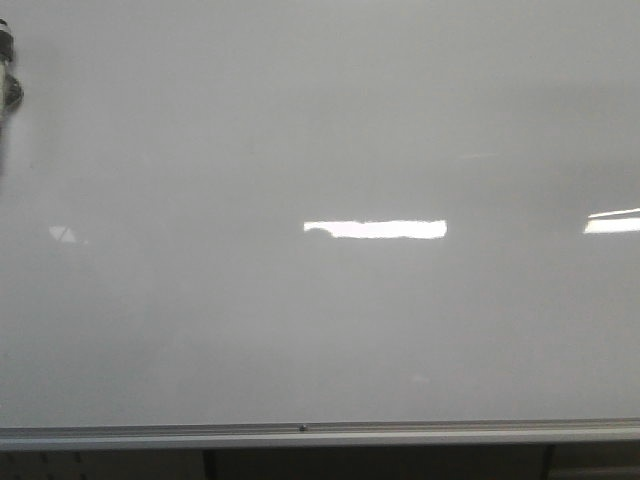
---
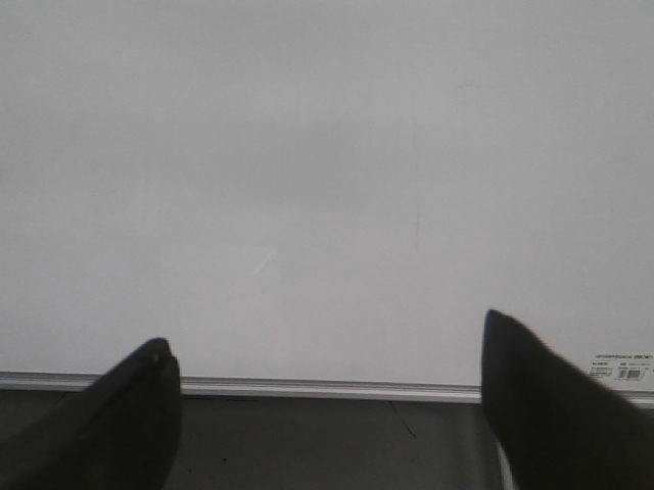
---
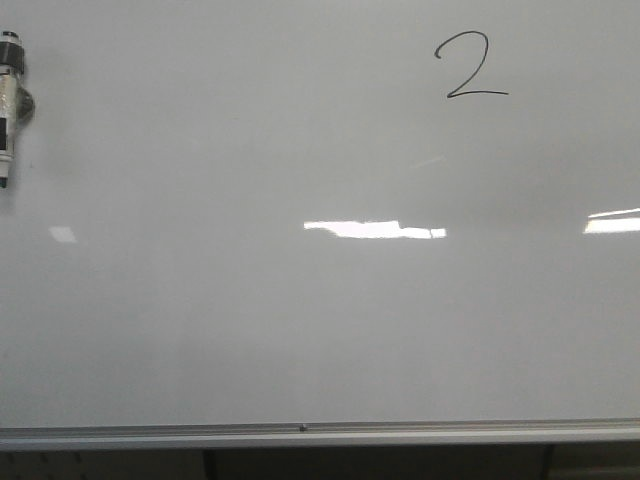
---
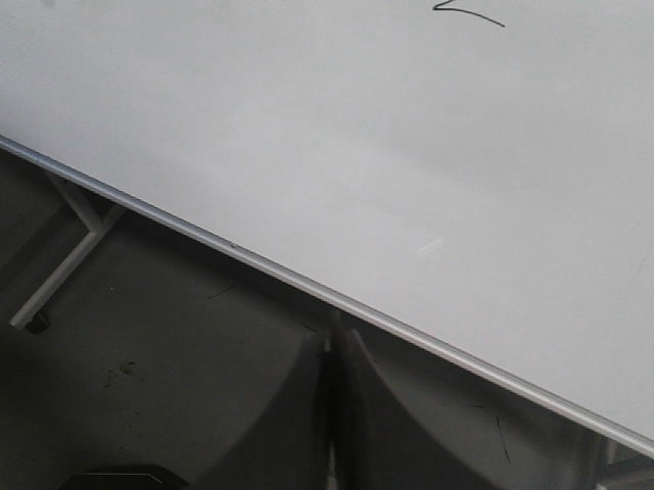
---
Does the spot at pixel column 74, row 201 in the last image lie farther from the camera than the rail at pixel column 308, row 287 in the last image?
Yes.

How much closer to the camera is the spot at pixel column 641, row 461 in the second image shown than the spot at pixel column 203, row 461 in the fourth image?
105.4 centimetres.

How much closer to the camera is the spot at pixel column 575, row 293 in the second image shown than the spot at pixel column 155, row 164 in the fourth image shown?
17.0 centimetres.

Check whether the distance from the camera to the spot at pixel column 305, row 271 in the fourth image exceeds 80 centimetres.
No.

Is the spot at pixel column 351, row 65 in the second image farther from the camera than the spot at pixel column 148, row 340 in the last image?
No.

